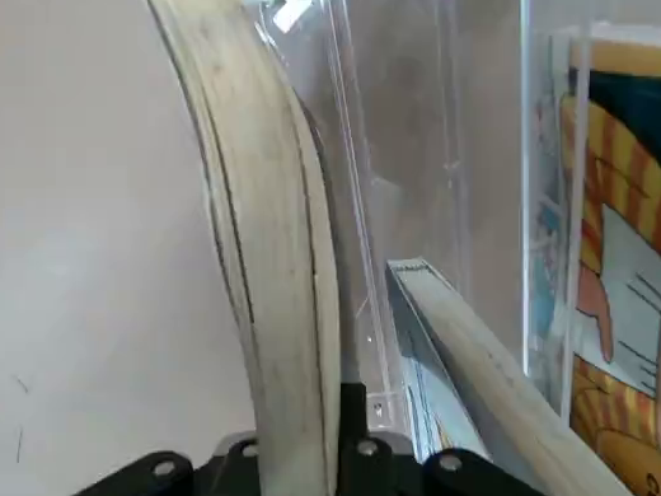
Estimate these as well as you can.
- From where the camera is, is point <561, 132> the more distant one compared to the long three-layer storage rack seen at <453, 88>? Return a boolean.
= false
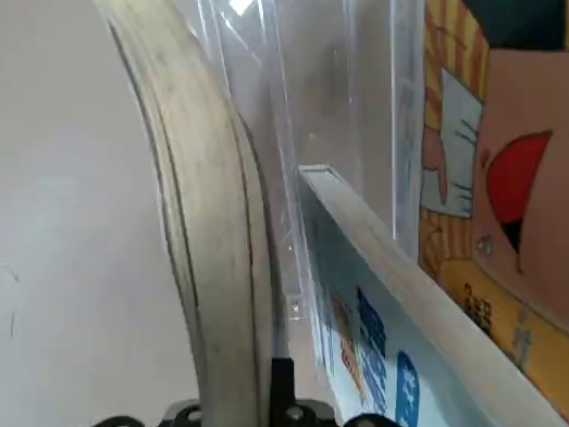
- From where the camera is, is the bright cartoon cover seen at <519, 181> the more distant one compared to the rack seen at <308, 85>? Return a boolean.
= false
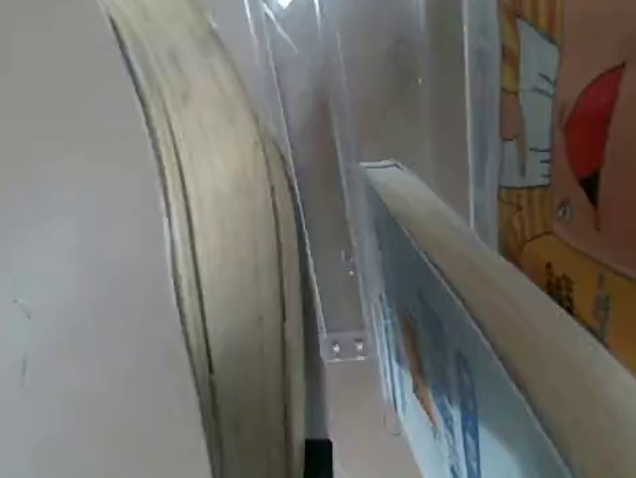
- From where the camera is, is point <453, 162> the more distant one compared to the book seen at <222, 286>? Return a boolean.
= true
